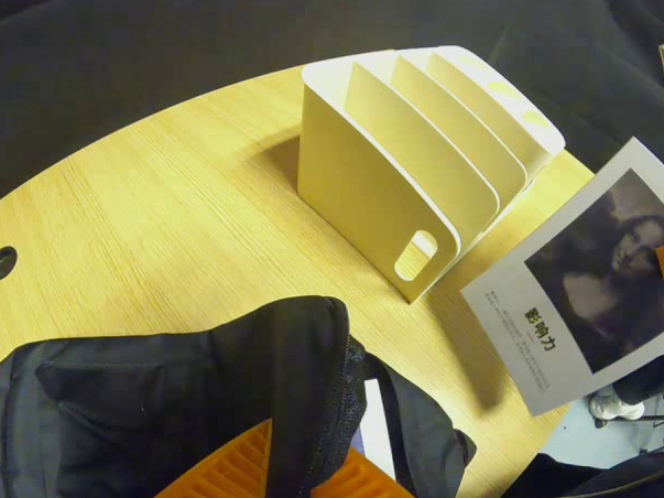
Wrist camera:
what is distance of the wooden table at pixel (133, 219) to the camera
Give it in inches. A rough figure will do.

~16 inches.

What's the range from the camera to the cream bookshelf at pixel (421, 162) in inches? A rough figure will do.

~15 inches.

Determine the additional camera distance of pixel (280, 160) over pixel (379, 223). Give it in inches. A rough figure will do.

~5 inches.

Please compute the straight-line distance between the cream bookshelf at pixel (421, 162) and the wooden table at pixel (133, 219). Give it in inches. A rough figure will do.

~14 inches.

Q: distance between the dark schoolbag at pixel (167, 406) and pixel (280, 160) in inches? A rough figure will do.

~15 inches.

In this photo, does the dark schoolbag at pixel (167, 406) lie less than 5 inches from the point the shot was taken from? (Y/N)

N.

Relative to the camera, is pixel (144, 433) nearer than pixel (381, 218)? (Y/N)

Y.

